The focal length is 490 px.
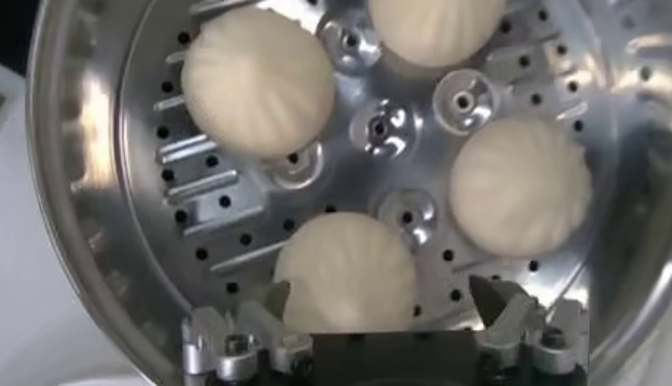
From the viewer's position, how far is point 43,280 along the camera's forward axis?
0.413m

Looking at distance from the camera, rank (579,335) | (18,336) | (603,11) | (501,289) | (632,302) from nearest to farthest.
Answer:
(579,335)
(501,289)
(632,302)
(603,11)
(18,336)

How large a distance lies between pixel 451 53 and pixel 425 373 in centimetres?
16.9

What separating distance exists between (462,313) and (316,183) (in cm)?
11.1

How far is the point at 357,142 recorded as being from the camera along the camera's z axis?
0.273 meters

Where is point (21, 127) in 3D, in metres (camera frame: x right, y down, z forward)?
(-0.258, -0.054, 0.413)

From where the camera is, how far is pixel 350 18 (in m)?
0.273

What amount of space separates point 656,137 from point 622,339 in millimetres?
104

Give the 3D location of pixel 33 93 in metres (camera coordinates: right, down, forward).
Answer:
(-0.119, -0.039, 0.197)

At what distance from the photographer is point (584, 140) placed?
0.885 feet

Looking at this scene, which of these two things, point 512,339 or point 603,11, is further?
point 603,11

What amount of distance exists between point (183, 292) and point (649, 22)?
10.87 inches

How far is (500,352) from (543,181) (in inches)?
4.41

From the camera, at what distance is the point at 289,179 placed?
0.271 m

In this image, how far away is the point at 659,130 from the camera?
236 millimetres

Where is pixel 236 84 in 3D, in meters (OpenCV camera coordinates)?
(-0.045, -0.050, 0.226)

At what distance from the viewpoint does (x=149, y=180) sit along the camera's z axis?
0.266m

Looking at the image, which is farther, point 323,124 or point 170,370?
point 323,124

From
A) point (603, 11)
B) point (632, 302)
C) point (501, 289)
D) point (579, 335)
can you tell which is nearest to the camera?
point (579, 335)

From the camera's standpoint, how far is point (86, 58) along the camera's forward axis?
0.734ft

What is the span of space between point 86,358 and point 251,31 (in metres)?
0.326

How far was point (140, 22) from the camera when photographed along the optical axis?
0.254m

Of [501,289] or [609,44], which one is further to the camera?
[609,44]
